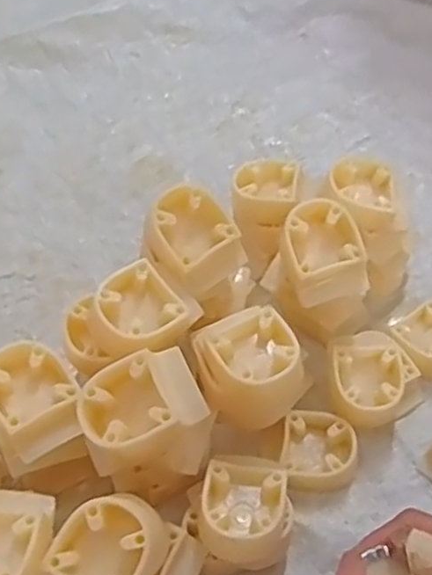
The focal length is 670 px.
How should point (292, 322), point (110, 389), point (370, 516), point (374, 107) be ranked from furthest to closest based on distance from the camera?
point (374, 107) > point (292, 322) > point (370, 516) > point (110, 389)

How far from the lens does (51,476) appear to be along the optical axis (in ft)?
1.365

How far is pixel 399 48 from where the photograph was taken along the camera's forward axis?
672 mm

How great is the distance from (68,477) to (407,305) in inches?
10.79

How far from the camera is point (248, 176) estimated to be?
1.647 ft

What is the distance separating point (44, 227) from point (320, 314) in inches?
9.06

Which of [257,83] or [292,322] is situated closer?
[292,322]

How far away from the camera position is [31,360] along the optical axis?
382 millimetres

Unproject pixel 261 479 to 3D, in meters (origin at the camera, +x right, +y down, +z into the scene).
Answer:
(0.026, 0.108, 0.368)

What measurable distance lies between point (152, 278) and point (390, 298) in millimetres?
197

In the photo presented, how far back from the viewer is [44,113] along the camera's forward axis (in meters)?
0.632

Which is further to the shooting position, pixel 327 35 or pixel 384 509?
pixel 327 35

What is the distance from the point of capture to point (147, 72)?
0.662 m

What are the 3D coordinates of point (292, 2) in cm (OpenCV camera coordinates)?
(7.8, -27.8, 70.9)

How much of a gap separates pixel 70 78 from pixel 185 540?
45.0 cm

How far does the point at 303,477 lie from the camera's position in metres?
0.407

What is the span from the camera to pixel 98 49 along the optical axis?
671 mm

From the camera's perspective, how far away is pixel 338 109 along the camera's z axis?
0.636 metres

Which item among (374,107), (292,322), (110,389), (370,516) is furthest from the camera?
(374,107)

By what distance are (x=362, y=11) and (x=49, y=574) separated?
1.968 ft

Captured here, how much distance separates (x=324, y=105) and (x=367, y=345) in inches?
10.99

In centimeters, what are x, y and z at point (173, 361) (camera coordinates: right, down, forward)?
(-2.2, 4.0, 36.0)

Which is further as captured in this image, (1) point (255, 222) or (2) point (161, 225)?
(1) point (255, 222)
